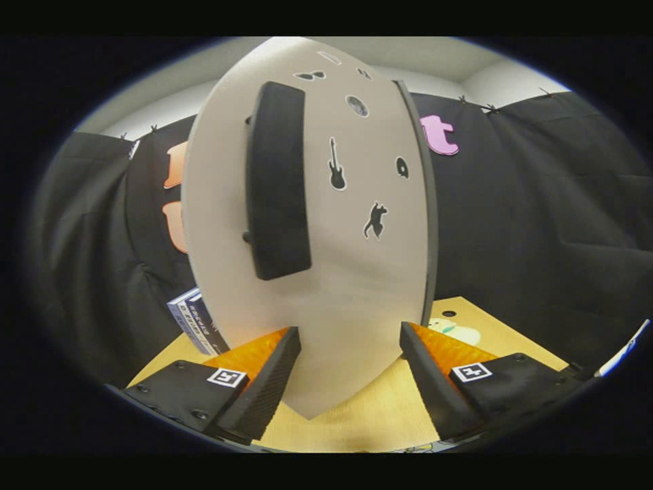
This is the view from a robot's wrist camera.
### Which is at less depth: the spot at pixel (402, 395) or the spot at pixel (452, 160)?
spot at pixel (402, 395)

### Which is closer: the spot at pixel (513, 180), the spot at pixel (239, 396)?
spot at pixel (239, 396)

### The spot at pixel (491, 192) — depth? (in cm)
85.5

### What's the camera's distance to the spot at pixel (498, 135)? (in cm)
81.0

